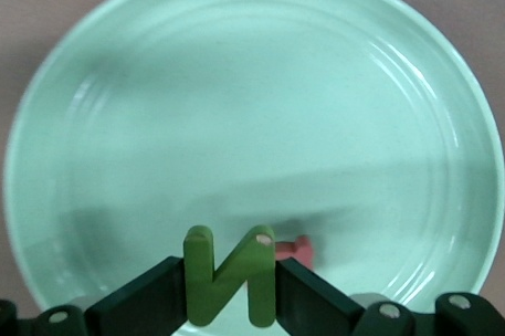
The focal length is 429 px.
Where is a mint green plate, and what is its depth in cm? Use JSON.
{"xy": [235, 95], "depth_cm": 17.8}
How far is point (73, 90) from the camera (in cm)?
17.0
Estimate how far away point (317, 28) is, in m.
0.169
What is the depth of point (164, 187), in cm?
18.8
